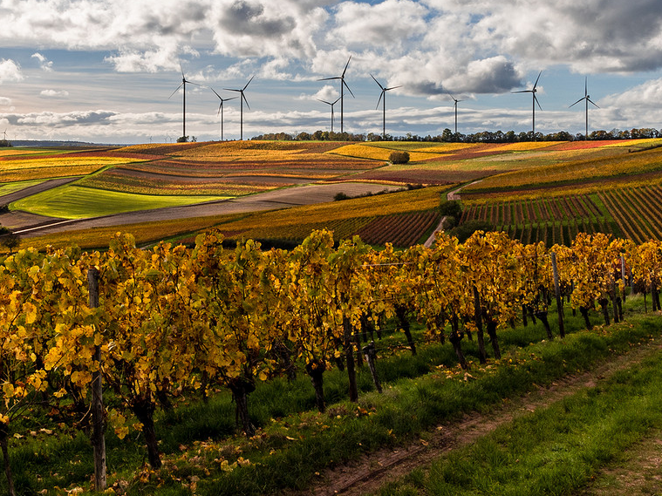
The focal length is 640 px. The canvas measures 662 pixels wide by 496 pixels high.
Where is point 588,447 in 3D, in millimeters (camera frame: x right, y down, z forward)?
(4671, 3741, 13339)

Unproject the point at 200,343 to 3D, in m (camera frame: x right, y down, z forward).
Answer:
(-2.63, 1.86, 12.38)

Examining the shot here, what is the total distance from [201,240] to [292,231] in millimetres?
50721

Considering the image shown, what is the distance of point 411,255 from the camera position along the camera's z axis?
21757mm

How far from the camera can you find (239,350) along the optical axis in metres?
13.2

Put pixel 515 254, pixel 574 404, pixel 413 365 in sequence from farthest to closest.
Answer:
pixel 515 254 > pixel 413 365 > pixel 574 404

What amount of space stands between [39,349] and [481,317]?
14151mm

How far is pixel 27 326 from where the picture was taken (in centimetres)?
991

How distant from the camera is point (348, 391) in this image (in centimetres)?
1745

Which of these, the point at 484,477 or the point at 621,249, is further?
the point at 621,249

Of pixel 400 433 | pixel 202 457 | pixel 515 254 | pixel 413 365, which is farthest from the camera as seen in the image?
pixel 515 254

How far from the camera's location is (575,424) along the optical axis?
600 inches

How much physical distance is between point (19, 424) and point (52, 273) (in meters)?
5.14

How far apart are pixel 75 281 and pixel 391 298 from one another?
12.3 metres

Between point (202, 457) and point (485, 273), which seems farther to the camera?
point (485, 273)

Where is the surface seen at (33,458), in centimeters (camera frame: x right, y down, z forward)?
(-570, 401, 1164)

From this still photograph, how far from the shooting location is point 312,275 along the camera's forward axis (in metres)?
16.3

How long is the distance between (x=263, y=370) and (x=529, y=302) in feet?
56.2

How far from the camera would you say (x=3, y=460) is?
1121 cm

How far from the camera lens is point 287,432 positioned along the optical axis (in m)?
13.1

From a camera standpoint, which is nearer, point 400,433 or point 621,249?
point 400,433

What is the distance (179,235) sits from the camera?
60357 millimetres

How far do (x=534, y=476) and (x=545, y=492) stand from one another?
0.58 metres
